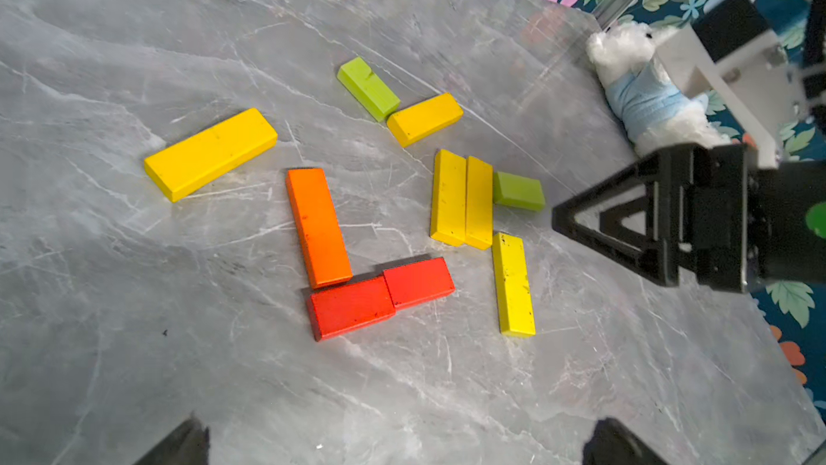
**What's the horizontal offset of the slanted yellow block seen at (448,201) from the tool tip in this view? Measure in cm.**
About 3.8 cm right.

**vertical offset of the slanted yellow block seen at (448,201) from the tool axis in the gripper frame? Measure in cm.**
Go 6.9 cm down.

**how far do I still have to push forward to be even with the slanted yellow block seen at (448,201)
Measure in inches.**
Estimated 10.8 in.

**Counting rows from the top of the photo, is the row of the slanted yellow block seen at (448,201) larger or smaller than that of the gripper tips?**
The row number is smaller for the slanted yellow block seen at (448,201).

